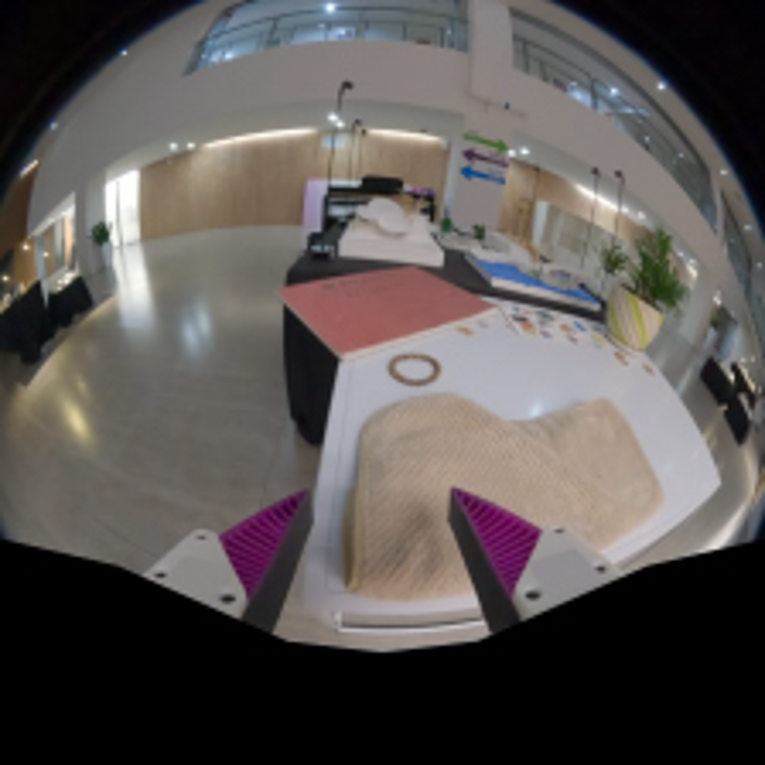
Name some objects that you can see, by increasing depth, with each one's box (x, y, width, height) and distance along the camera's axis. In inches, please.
- beige knitted cloth: [345, 393, 318, 208]; 10.5 in
- red board: [280, 266, 215, 93]; 20.3 in
- potted green plant: [598, 242, 30, 59]; 140.3 in

